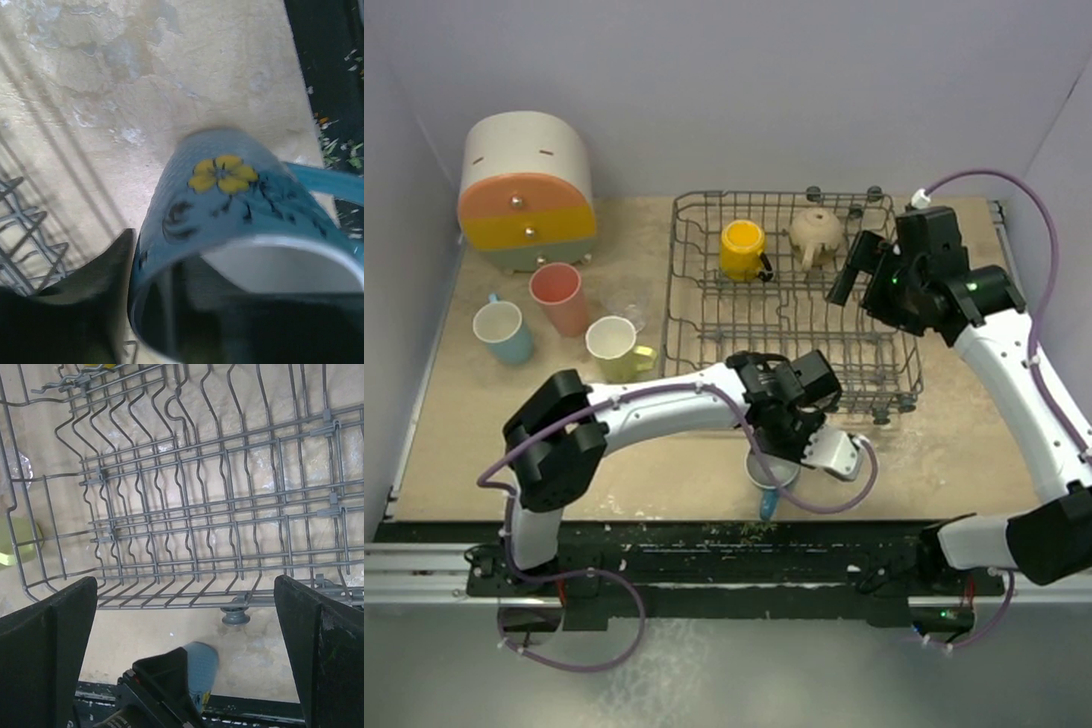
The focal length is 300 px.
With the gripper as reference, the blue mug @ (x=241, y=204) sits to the right.
